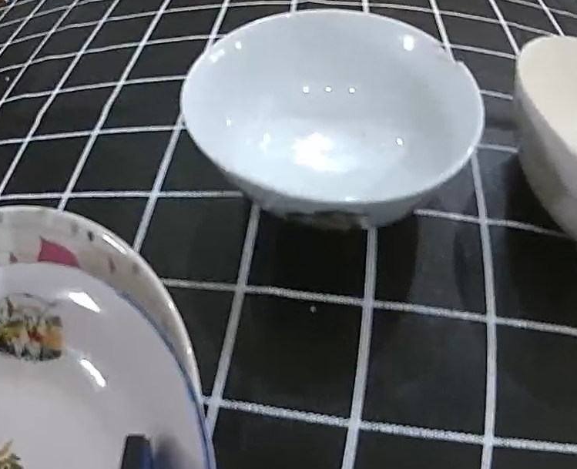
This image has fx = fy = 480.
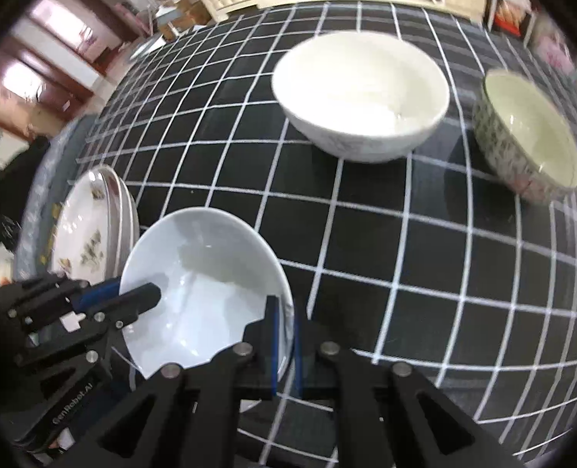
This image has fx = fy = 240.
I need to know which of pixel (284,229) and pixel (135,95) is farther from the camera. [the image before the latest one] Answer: pixel (135,95)
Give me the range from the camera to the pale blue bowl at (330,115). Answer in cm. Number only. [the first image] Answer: 20.8
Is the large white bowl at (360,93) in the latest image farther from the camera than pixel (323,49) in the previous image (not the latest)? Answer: No
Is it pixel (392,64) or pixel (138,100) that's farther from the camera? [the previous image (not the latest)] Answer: pixel (138,100)
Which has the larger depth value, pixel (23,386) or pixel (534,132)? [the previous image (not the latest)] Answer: pixel (534,132)
